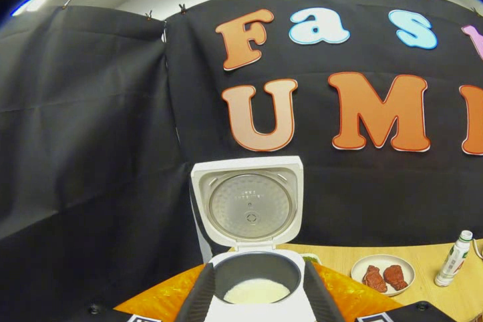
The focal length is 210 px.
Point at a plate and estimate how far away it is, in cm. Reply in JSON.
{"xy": [381, 260], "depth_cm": 55.3}
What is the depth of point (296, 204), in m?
0.463
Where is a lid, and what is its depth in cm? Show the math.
Location: (247, 190)
Endpoints: (197, 206), (301, 199)
Apparent span = sqrt((301 - 197)^2 + (206 - 199)^2) = 104 px
Actual span: about 23.5 cm
Distance = focal length * actual span / apparent span = 210 * 23.5 / 104 = 47.5 cm
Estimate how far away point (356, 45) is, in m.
0.536
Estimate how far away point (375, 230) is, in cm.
70.1
